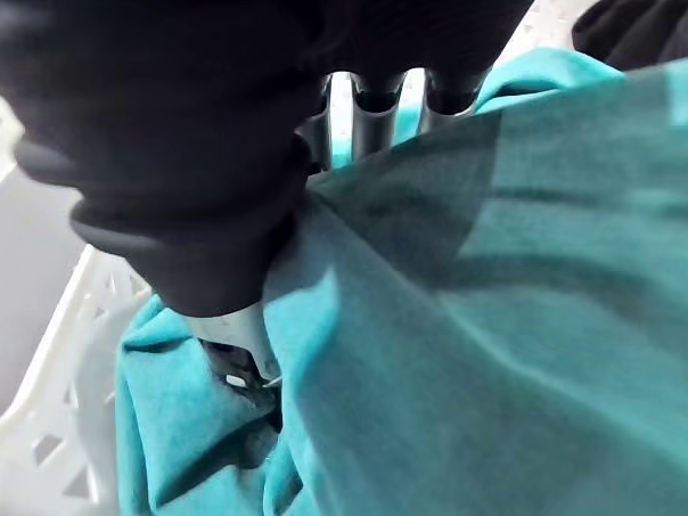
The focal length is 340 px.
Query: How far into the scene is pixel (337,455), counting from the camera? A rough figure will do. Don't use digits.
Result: three inches
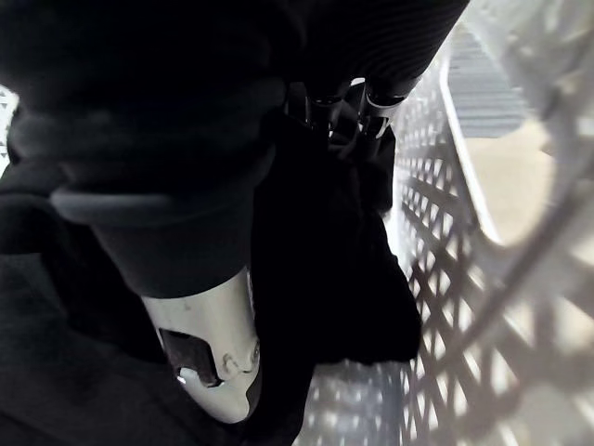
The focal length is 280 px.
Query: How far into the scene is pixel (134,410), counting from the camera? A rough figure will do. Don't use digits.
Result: four inches
